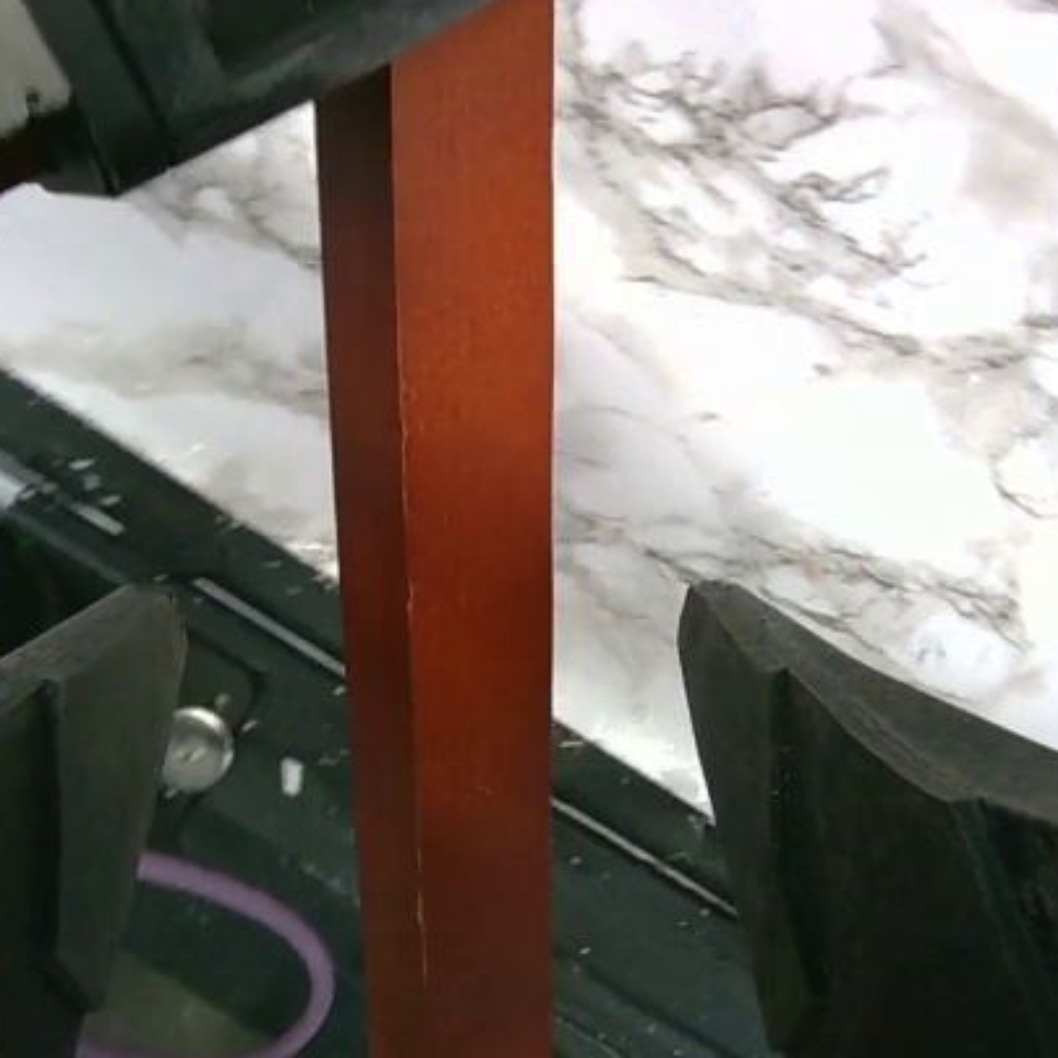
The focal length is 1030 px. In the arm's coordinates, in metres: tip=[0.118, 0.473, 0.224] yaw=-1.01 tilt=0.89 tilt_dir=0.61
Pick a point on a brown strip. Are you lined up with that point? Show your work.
Brown strip: at (432, 144)
Where the gripper would land if lowered straight down: (430, 614)
Offset right in the image ≈ 0.006 m
Offset up in the image ≈ 0.053 m
Image right, in the arm's axes = (cos(yaw), sin(yaw)) = (cos(-1.01), sin(-1.01)) = (0.532, -0.847)
Image up, in the arm's axes = (-sin(yaw), cos(yaw)) = (0.847, 0.532)
Move = offset right × image right + offset up × image up = 0.006 × (0.532, -0.847) + 0.053 × (0.847, 0.532) = (0.048, 0.023) m
New position = tip + move = (0.118, 0.473) + (0.048, 0.023) = (0.166, 0.496) m
Length of the move = √(0.048² + 0.023²) = 0.053 m
Lined up (within 0.02 m)? 0.053 ≥ 0.02, so no
